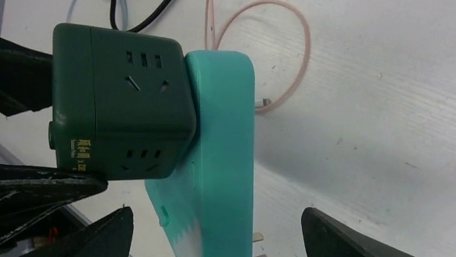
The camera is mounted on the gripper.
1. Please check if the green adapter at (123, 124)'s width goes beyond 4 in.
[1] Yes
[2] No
2
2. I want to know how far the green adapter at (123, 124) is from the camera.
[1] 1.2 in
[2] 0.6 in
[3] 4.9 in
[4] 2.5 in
3
